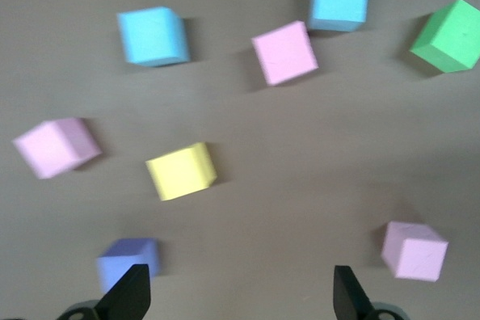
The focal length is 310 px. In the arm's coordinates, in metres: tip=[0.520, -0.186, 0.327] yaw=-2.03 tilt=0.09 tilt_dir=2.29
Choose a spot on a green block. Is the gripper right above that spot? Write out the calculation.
Green block: pixel (453, 40)
Going straight down, the gripper lands at: (261, 168)
Error right in the picture ≈ 0.243 m
Error up in the picture ≈ 0.170 m
Picture right, in the arm's axes = (cos(yaw), sin(yaw)) = (cos(-2.03), sin(-2.03)) = (-0.443, -0.896)
Picture up, in the arm's axes = (-sin(yaw), cos(yaw)) = (0.896, -0.443)
Move = error right · picture right + error up · picture up = 0.243 · (-0.443, -0.896) + 0.170 · (0.896, -0.443) = (0.045, -0.293) m
Goal = tip + move = (0.520, -0.186) + (0.045, -0.293) = (0.565, -0.479) m
Length of the move = √(0.045² + (-0.293)²) = 0.296 m
Lined up (within 0.02 m)? 0.296 ≥ 0.02, so no
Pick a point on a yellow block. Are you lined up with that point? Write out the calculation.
Yellow block: pixel (183, 172)
Going straight down, the gripper lands at: (261, 168)
Error right in the picture ≈ -0.104 m
Error up in the picture ≈ 0.008 m
Picture right, in the arm's axes = (cos(yaw), sin(yaw)) = (cos(-2.03), sin(-2.03)) = (-0.443, -0.896)
Picture up, in the arm's axes = (-sin(yaw), cos(yaw)) = (0.896, -0.443)
Move = error right · picture right + error up · picture up = -0.104 · (-0.443, -0.896) + 0.008 · (0.896, -0.443) = (0.053, 0.090) m
Goal = tip + move = (0.520, -0.186) + (0.053, 0.090) = (0.573, -0.096) m
Length of the move = √(0.053² + 0.090²) = 0.104 m
Lined up (within 0.02 m)? 0.104 ≥ 0.02, so no
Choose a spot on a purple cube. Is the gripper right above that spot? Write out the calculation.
Purple cube: pixel (126, 253)
Going straight down, the gripper lands at: (261, 168)
Error right in the picture ≈ -0.206 m
Error up in the picture ≈ -0.118 m
Picture right, in the arm's axes = (cos(yaw), sin(yaw)) = (cos(-2.03), sin(-2.03)) = (-0.443, -0.896)
Picture up, in the arm's axes = (-sin(yaw), cos(yaw)) = (0.896, -0.443)
Move = error right · picture right + error up · picture up = -0.206 · (-0.443, -0.896) + (-0.118) · (0.896, -0.443) = (-0.014, 0.237) m
Goal = tip + move = (0.520, -0.186) + (-0.014, 0.237) = (0.506, 0.051) m
Length of the move = √((-0.014)² + 0.237²) = 0.237 m
Lined up (within 0.02 m)? 0.237 ≥ 0.02, so no
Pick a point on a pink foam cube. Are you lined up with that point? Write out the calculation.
Pink foam cube: pixel (284, 51)
Going straight down, the gripper lands at: (261, 168)
Error right in the picture ≈ 0.034 m
Error up in the picture ≈ 0.161 m
Picture right, in the arm's axes = (cos(yaw), sin(yaw)) = (cos(-2.03), sin(-2.03)) = (-0.443, -0.896)
Picture up, in the arm's axes = (-sin(yaw), cos(yaw)) = (0.896, -0.443)
Move = error right · picture right + error up · picture up = 0.034 · (-0.443, -0.896) + 0.161 · (0.896, -0.443) = (0.129, -0.102) m
Goal = tip + move = (0.520, -0.186) + (0.129, -0.102) = (0.649, -0.288) m
Length of the move = √(0.129² + (-0.102)²) = 0.164 m
Lined up (within 0.02 m)? 0.164 ≥ 0.02, so no
